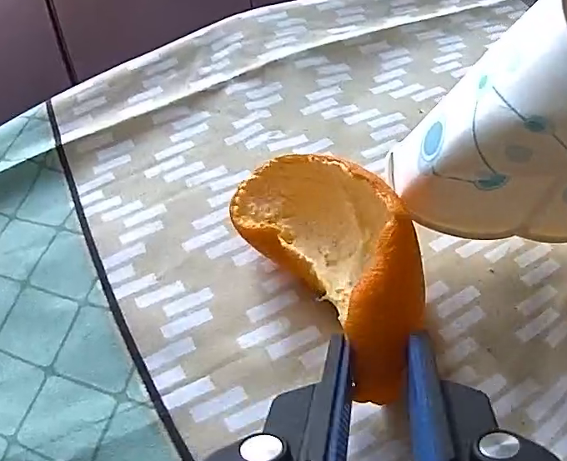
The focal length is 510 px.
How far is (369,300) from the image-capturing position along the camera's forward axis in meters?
0.112

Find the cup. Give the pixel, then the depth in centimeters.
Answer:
(538,147), 10.1 centimeters

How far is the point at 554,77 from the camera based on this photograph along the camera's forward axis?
0.288 feet

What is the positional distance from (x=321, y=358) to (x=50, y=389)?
8.2 cm

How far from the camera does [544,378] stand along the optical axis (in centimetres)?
12.7

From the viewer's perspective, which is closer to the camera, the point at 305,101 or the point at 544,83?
the point at 544,83

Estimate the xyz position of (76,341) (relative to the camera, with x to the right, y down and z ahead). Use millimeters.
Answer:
(-65, 34, 148)

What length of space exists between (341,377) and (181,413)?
0.055 meters

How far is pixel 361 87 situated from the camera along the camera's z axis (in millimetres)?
217

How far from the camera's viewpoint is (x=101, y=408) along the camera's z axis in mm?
134

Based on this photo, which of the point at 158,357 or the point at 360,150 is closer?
the point at 158,357

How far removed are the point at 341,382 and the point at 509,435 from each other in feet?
0.114

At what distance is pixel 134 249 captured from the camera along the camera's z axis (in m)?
0.170

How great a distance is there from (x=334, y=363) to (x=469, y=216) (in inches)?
2.36

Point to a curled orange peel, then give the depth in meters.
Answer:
(338, 247), 0.126 meters

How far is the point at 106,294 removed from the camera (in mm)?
159

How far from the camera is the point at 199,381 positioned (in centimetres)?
13.8

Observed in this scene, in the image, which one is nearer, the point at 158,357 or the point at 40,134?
the point at 158,357

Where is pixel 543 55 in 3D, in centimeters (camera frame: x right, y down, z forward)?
(5.1, -3.5, 8.9)
